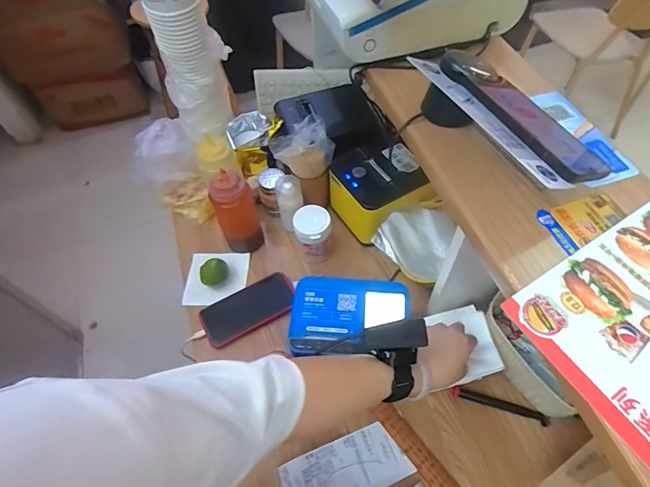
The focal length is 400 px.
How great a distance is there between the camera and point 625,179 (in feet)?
1.45

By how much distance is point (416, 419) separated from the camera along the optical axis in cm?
57.3

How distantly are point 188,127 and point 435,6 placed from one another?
69.6 cm

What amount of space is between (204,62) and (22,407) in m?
0.79

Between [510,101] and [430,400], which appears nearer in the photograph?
[510,101]

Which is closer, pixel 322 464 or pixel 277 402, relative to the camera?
pixel 277 402

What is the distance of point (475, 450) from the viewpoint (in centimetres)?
54.6

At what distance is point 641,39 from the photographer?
1.96 m

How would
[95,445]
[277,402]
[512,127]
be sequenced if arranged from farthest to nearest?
[512,127] > [277,402] > [95,445]

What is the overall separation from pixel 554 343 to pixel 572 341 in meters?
0.01

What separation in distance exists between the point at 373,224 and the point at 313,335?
0.23m

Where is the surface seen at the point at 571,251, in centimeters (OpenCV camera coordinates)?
(25.3, 0.8, 38.7)

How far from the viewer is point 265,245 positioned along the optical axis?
0.81m

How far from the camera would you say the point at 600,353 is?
12.74 inches

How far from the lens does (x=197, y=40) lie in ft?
2.69

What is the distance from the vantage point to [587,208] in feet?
1.36

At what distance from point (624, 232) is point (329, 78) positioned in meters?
0.79

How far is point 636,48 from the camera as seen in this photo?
1980 millimetres

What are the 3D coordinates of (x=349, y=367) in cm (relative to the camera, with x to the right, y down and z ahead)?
(2.6, 12.8, 41.2)

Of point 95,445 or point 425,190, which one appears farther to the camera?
point 425,190

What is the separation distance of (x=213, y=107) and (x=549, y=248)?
0.85m

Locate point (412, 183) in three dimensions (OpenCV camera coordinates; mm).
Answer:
(160, -109, 710)

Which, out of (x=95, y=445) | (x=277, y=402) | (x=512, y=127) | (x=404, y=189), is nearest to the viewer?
(x=95, y=445)
